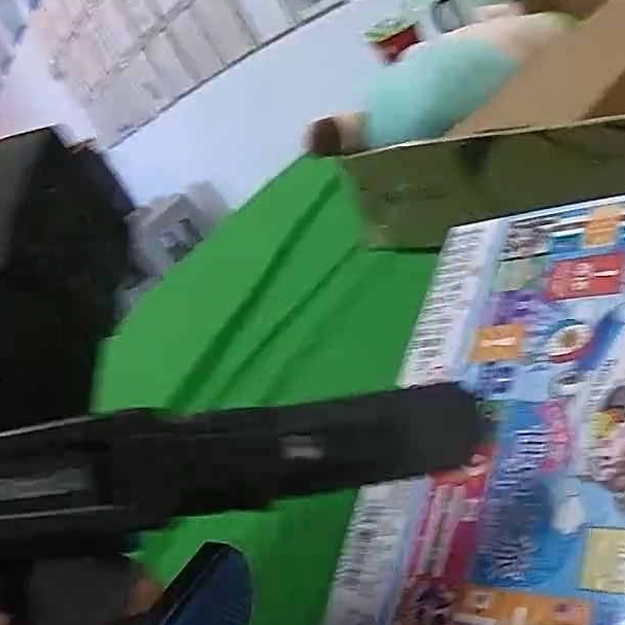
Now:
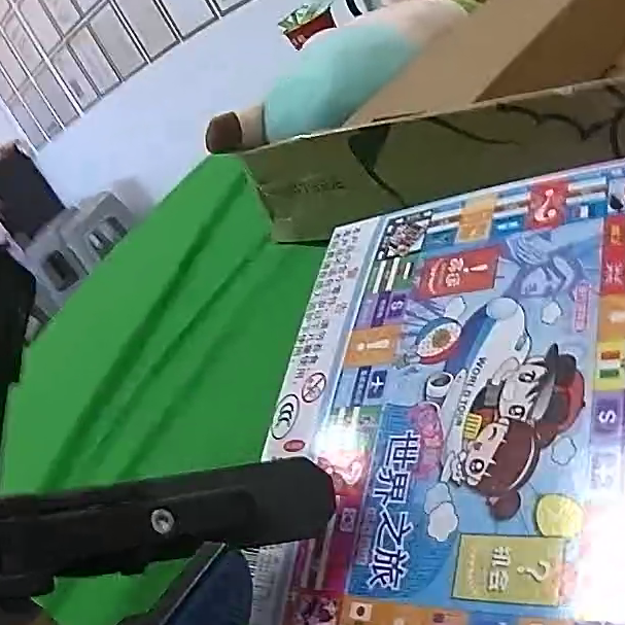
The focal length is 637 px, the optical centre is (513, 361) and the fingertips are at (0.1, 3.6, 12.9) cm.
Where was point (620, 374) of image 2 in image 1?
out of view
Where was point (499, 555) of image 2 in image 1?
out of view
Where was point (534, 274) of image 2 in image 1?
out of view
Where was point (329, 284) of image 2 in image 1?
[449, 281]
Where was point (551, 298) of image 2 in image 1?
out of view
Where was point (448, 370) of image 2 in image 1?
[576, 369]
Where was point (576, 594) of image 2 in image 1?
out of view
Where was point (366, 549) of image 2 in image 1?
[488, 539]
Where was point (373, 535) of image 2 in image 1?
[496, 526]
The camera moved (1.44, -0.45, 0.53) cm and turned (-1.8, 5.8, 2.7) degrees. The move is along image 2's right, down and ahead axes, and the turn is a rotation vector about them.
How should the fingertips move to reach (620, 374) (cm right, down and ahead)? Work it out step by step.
In image 1: out of view, so can't triangulate
Estimated depth ≈ 13.7 cm
Right of the camera = (x - centre x) · depth / focal length = (620 - 513) · 13.7 / 637 = 2.3 cm
Down from the camera = (y - centre y) · depth / focal length = (374 - 361) · 13.7 / 637 = 0.3 cm
From the fingertips = (right, down, depth) - fingertips = (2.3, 0.3, 13.7) - (0.1, 3.6, 12.9) = (2.2, -3.3, 0.8) cm
Is that point where the fingertips would close? no
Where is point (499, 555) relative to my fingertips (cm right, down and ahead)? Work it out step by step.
In image 1: out of view, so can't triangulate
Estimated depth ≈ 12.9 cm
Right of the camera ≈ -0.3 cm
Down from the camera ≈ 4.1 cm
From the fingertips = (right, down, depth) - fingertips = (-0.3, 4.1, 12.9) - (0.1, 3.6, 12.9) = (-0.4, 0.5, 0.0) cm
Is that point where the fingertips would close? yes
